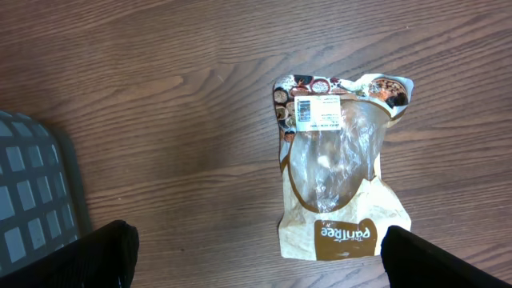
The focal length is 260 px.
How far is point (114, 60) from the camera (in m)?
0.32
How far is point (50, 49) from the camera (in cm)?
31.8
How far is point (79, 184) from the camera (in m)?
0.32
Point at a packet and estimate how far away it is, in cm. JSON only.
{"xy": [337, 113], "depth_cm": 27.8}
